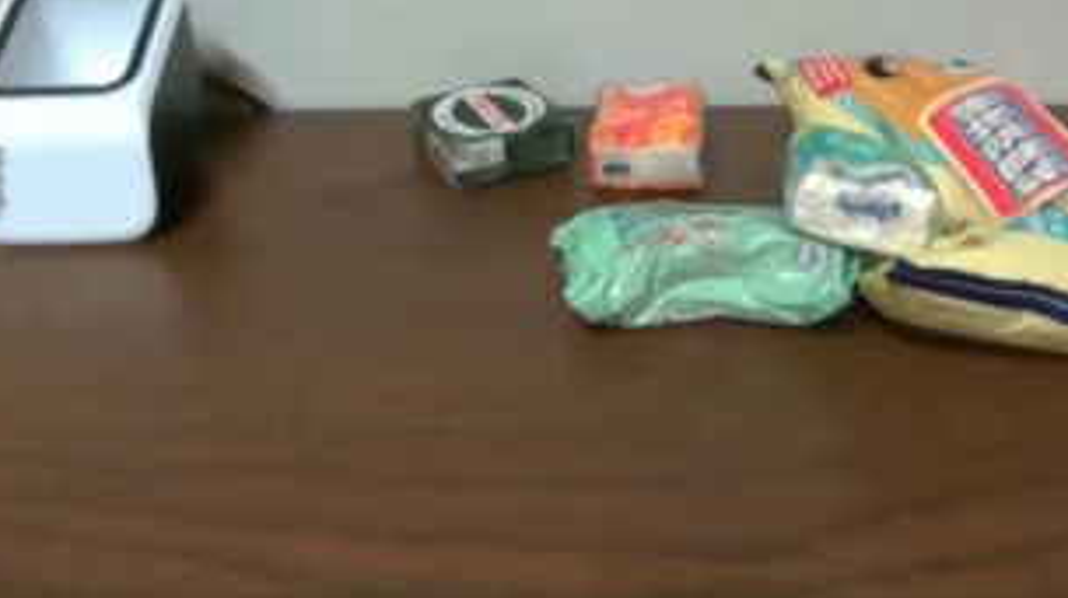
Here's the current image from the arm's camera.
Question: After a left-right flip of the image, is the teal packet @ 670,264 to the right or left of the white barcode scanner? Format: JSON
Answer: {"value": "left"}

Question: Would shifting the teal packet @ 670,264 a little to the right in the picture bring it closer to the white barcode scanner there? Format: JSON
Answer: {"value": "no"}

